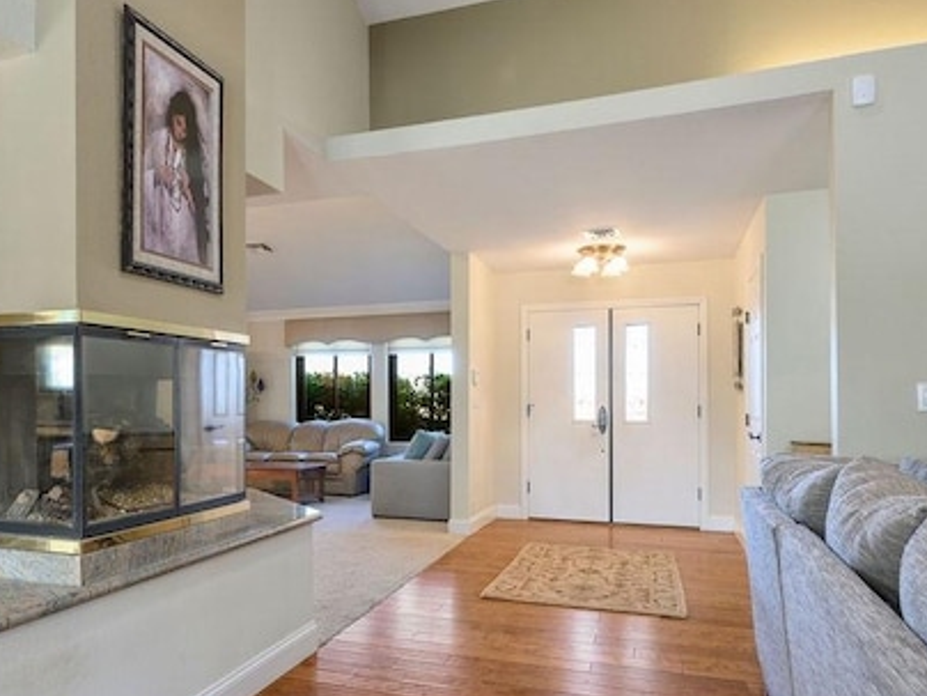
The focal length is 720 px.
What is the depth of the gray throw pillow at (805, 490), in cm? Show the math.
Opposite edges: (763, 462), (849, 462)
True size ≈ 24.9 cm
Apparent size = 849 − 763 = 86 px
Depth = focal length × true size / apparent size = 720 × 24.9 / 86 = 208.5 cm
